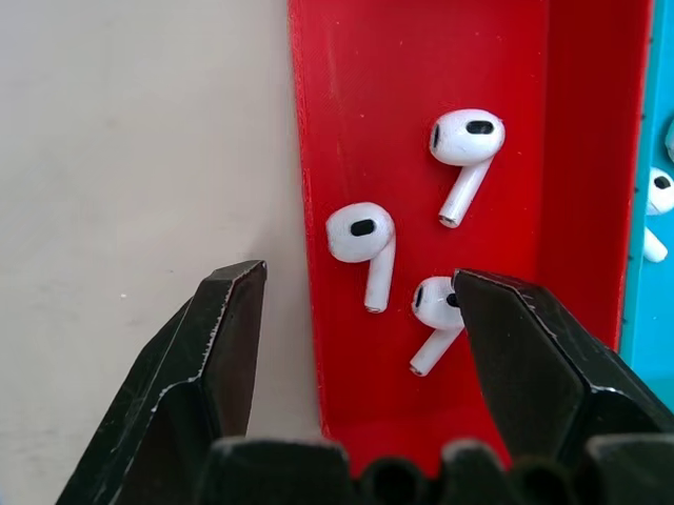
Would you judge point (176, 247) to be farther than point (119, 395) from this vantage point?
Yes

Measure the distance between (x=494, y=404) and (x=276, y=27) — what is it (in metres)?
0.104

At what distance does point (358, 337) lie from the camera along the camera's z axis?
0.121 m

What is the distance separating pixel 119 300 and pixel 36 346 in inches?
0.98

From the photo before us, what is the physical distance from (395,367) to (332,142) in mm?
68

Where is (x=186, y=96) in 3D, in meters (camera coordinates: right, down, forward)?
(-0.037, -0.040, 0.107)

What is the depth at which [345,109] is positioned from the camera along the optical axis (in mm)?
114

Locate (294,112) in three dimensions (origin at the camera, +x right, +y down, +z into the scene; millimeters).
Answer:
(-10, -38, 111)

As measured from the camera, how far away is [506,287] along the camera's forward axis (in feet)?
0.263

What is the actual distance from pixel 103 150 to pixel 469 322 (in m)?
0.101

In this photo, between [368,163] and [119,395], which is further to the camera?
[368,163]

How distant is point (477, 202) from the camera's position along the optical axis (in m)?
0.123

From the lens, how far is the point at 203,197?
0.111 metres

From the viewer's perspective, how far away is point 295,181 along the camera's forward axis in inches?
4.48

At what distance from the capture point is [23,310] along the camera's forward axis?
108 millimetres

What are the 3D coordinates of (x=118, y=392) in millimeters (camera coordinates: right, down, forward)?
(-31, 21, 61)

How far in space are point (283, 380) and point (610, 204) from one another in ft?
0.325

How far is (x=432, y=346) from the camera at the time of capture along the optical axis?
121mm

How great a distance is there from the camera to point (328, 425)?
12.0 cm

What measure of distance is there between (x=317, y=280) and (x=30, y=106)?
0.277 feet
